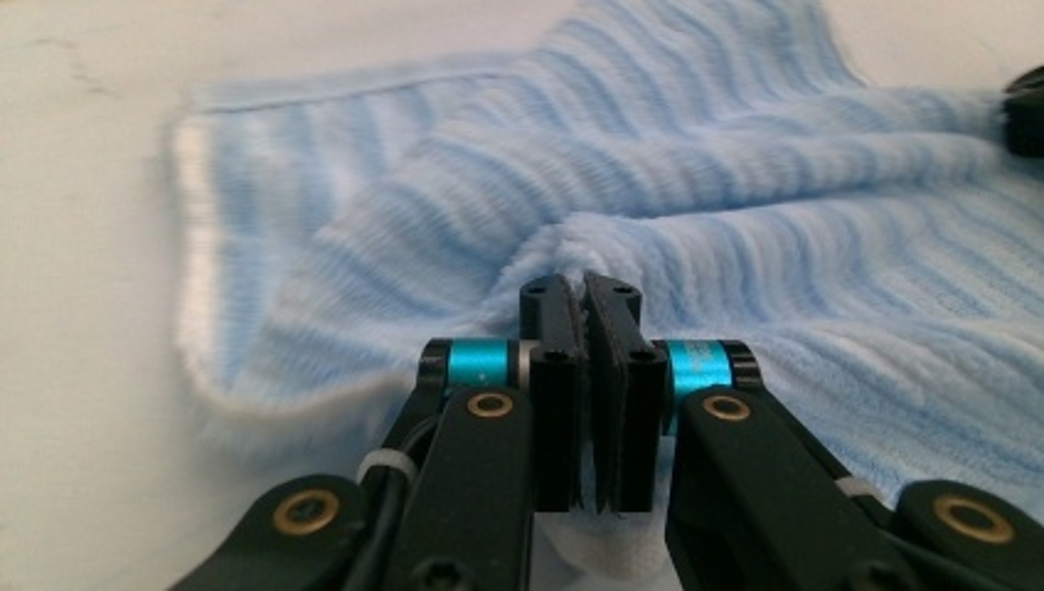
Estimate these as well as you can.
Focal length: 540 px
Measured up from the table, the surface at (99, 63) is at 0.0 in.
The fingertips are 0.7 in off the table.
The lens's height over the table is 4.4 in.
